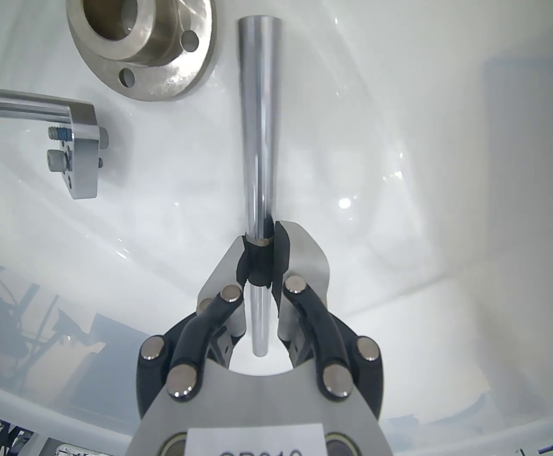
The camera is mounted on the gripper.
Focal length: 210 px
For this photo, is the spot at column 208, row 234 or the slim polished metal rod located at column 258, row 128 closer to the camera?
slim polished metal rod located at column 258, row 128
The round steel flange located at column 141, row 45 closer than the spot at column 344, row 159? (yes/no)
Yes.
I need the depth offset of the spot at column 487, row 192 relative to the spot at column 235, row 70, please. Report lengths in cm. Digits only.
2.5
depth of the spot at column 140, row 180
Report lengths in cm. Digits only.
12.0
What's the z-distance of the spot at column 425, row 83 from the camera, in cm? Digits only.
9.1
